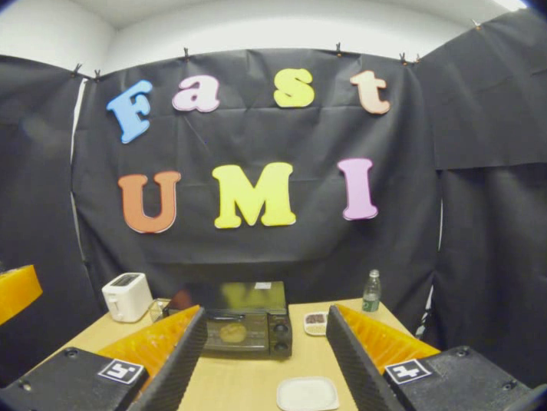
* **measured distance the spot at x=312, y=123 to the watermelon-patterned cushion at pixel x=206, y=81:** No watermelon-patterned cushion in view
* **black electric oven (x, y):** x=245, y=329
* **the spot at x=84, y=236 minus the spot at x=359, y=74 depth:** -0.208 m
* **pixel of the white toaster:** x=126, y=296
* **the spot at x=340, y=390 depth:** 0.414 m
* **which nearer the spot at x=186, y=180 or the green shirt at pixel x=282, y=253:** Green shirt not visible
